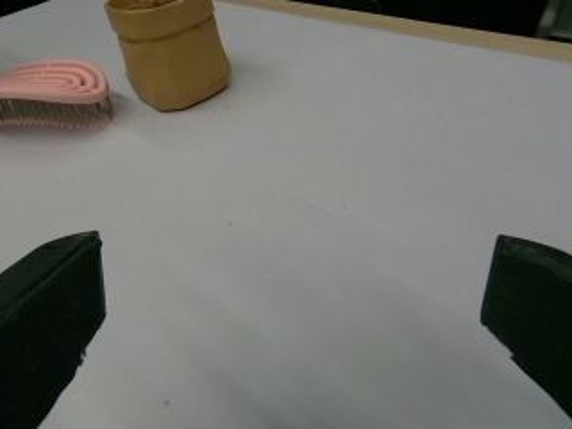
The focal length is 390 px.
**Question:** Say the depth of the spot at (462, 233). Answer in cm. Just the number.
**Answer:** 20.3

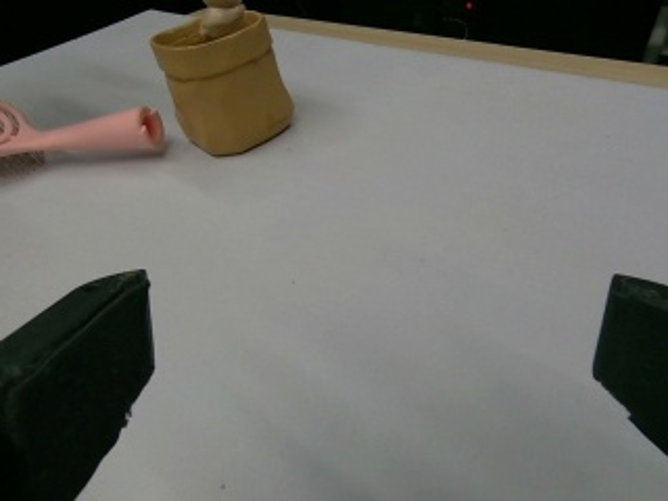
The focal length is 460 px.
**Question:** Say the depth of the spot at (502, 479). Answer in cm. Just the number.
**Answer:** 14.7

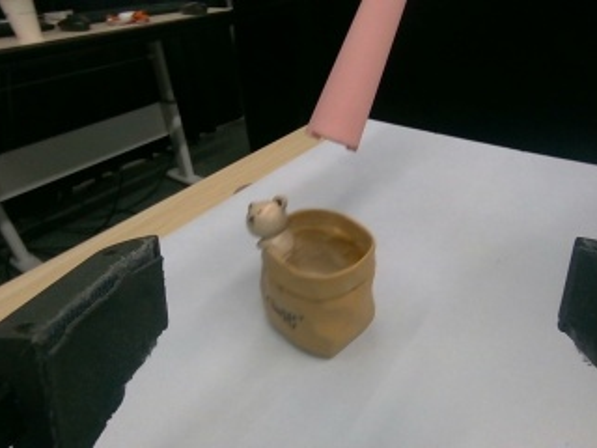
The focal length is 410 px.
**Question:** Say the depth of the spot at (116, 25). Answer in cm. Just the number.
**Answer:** 117.3

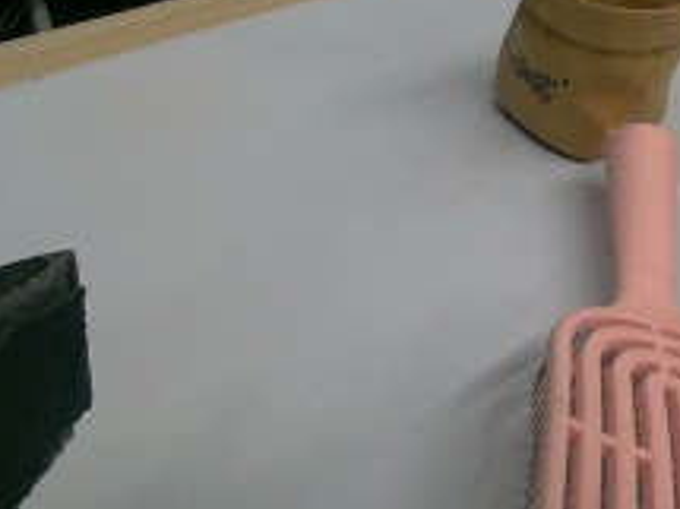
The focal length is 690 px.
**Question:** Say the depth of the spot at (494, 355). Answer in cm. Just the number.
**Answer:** 24.4

